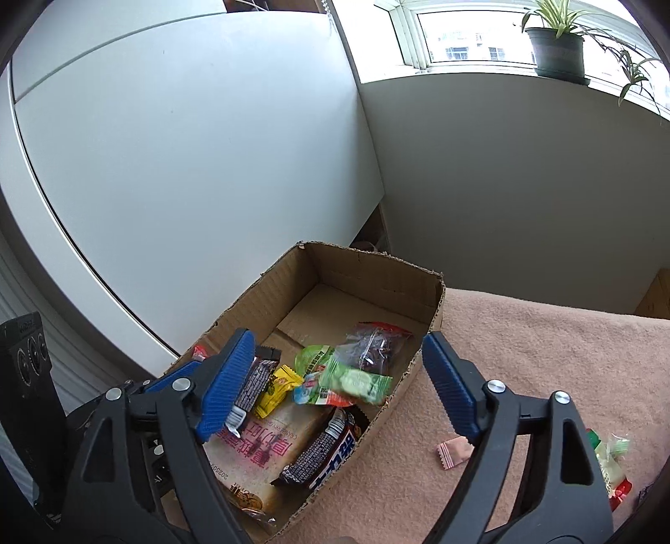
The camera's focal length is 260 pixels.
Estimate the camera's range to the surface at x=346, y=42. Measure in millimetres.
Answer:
427 mm
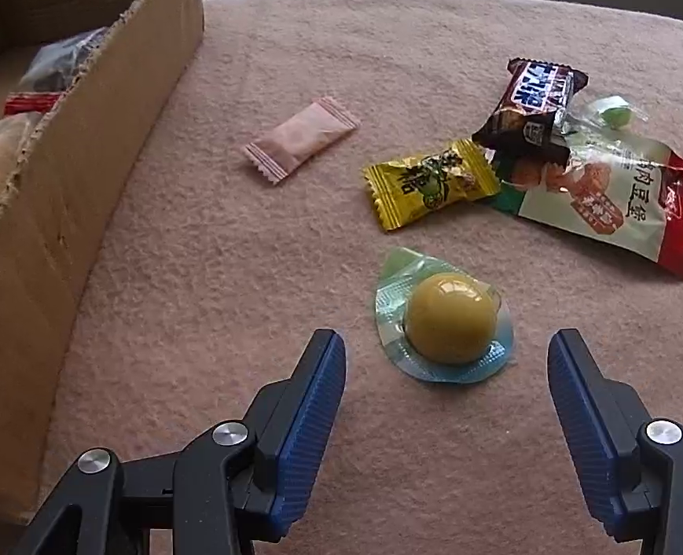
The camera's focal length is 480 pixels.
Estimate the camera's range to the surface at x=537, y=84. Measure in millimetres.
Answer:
179 mm
